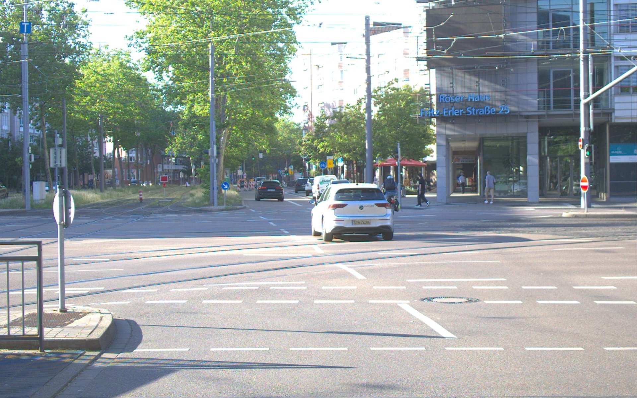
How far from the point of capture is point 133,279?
1814cm

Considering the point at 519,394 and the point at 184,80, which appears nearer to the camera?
the point at 519,394

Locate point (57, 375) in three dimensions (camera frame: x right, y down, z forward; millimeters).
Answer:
(-2025, 1408, 8901)

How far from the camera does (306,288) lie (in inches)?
632

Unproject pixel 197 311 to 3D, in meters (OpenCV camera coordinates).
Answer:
(-1.40, 1.36, 13.37)

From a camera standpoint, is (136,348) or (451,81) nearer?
(136,348)

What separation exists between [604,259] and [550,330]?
31.4 feet

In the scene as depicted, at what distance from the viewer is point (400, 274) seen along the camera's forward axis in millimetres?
18208

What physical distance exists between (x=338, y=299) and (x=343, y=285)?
193 cm

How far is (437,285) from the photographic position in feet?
54.2

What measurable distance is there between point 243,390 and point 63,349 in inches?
95.6

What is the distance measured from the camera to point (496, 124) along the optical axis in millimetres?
63667

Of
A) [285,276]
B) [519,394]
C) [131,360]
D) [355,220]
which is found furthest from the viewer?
[355,220]

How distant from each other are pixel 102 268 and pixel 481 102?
46.1m

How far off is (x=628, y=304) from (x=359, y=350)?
514 cm

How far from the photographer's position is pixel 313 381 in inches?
339

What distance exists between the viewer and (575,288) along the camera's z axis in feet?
52.7

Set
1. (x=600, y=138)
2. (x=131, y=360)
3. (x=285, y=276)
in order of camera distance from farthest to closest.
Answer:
(x=600, y=138)
(x=285, y=276)
(x=131, y=360)

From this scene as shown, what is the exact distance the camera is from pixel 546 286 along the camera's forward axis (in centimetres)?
1623

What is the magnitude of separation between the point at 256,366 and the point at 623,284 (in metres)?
8.74

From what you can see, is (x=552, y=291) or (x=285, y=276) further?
(x=285, y=276)

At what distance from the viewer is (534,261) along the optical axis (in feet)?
67.1

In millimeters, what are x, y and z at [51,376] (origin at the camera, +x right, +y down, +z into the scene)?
(-2058, 1400, 8832)
